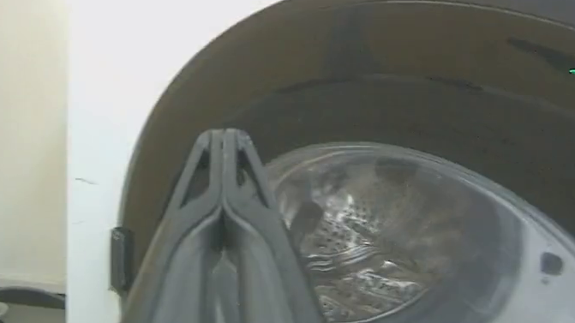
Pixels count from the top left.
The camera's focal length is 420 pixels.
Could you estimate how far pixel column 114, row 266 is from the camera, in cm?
38.7 centimeters
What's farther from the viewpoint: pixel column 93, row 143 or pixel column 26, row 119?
Pixel column 26, row 119
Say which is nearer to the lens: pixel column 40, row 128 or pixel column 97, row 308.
Pixel column 97, row 308
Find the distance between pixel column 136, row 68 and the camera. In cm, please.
37.3 centimeters
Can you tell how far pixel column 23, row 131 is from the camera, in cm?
89.7 centimeters
